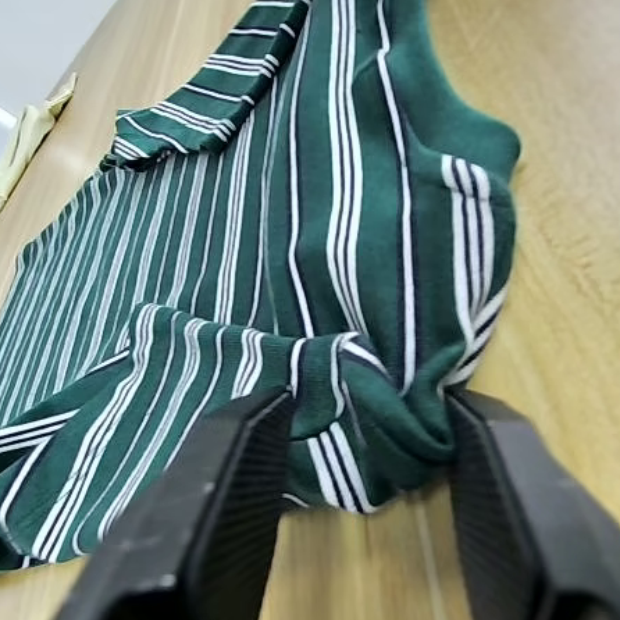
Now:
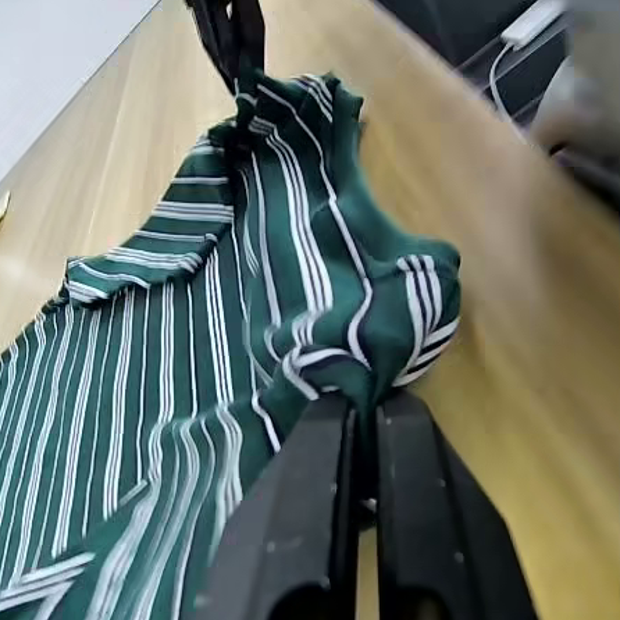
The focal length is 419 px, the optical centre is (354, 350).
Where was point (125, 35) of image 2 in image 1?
out of view
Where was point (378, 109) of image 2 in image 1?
out of view
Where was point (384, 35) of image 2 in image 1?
out of view
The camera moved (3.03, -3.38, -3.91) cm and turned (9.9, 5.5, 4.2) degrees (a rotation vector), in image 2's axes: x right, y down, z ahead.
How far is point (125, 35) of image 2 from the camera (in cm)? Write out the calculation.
In image 1: out of view, so can't triangulate
Depth by eye ≈ 76.6 cm
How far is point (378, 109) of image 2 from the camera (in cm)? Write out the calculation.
In image 1: out of view, so can't triangulate
Depth by eye ≈ 23.5 cm
